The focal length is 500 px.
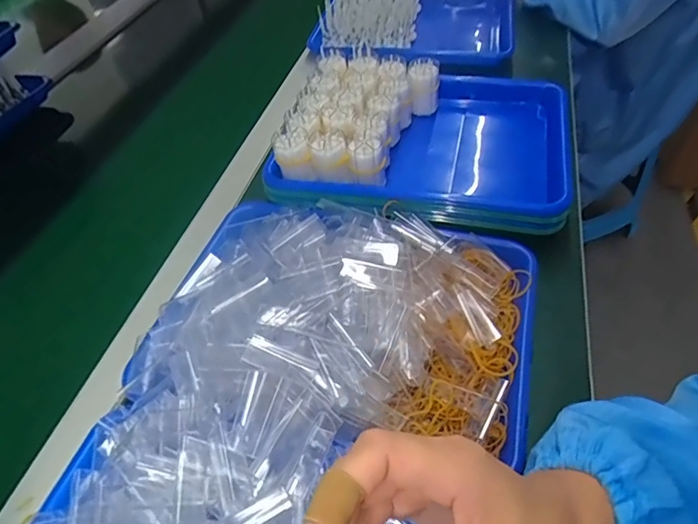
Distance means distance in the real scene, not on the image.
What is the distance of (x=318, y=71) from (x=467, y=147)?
0.21 metres

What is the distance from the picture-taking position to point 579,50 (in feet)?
3.04

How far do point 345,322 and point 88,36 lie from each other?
80.32 inches

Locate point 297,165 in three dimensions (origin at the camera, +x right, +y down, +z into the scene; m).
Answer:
(-0.055, -0.105, 0.542)

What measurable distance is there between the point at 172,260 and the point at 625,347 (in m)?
1.53

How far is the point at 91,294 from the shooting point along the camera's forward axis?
724 millimetres

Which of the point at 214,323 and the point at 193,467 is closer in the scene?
the point at 193,467

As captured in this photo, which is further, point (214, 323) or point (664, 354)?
point (664, 354)

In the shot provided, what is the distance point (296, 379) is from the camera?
1.180 ft

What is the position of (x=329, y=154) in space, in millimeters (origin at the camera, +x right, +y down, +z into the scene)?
(-20, -113, 522)

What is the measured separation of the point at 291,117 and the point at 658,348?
1.54m

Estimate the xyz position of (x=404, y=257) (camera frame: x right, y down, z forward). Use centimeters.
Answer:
(4.9, -0.4, 44.2)

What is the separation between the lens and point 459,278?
1.492 feet

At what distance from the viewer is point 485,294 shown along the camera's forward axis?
1.484 feet

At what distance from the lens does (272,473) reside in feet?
1.07

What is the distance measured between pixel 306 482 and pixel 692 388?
0.909ft

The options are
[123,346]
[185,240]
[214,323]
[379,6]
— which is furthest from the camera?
[379,6]

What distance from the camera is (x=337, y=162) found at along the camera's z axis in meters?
0.53

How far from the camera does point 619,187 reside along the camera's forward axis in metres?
1.45

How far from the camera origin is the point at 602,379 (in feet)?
5.22

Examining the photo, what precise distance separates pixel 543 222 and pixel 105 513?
0.44 m

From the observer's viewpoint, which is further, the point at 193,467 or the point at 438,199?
the point at 438,199

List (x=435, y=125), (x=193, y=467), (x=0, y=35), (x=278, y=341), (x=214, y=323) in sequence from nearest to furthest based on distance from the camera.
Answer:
(x=193, y=467) → (x=278, y=341) → (x=214, y=323) → (x=435, y=125) → (x=0, y=35)
